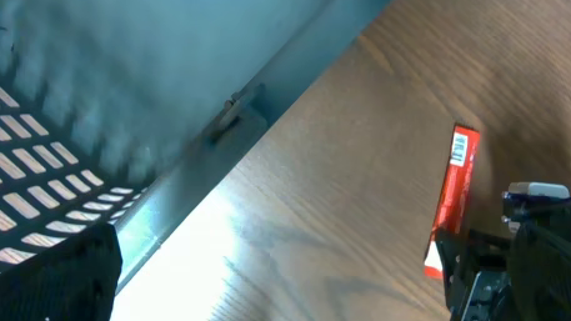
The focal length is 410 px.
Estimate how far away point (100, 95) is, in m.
0.400
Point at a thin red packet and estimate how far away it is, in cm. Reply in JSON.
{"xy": [450, 214], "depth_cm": 42.7}
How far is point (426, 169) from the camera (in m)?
0.431
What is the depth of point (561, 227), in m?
0.306
